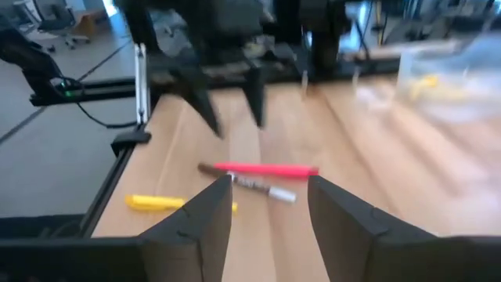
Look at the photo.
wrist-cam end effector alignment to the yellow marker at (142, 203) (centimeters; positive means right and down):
[-13.3, 11.2]
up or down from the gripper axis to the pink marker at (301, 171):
down
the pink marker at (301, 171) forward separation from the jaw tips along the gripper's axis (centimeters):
19.4
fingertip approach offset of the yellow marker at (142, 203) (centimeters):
15.2
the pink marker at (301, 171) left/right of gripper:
right
